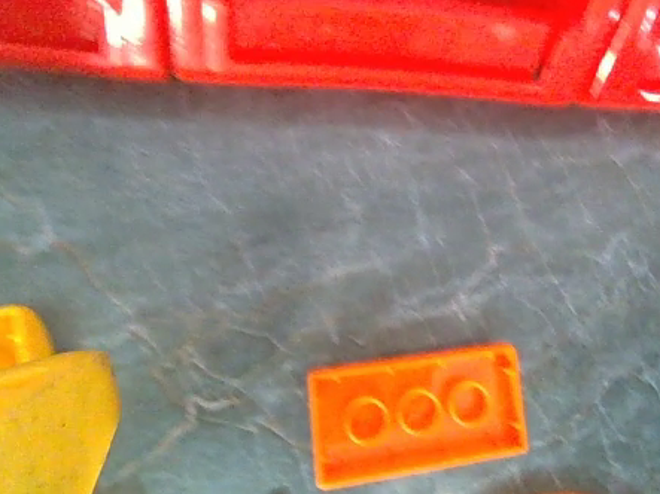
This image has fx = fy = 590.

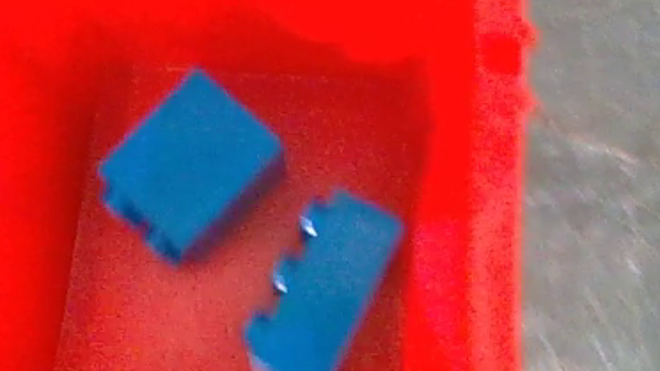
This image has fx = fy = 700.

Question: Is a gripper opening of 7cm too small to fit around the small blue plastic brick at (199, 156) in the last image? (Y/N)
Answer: N

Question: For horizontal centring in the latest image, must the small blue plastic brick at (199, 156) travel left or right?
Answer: Right

